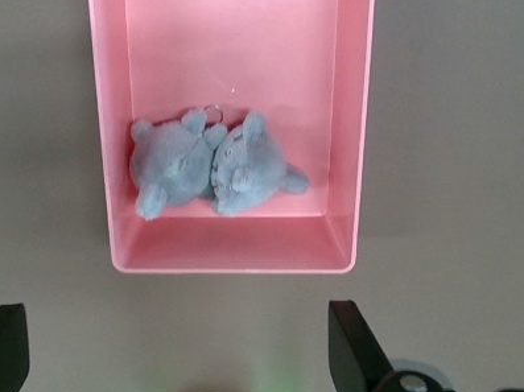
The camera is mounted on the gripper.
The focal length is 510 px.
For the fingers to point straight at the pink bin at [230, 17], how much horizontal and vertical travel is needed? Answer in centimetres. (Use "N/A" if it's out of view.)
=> 3.4 cm to the right; 12.7 cm up
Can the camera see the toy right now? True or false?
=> True
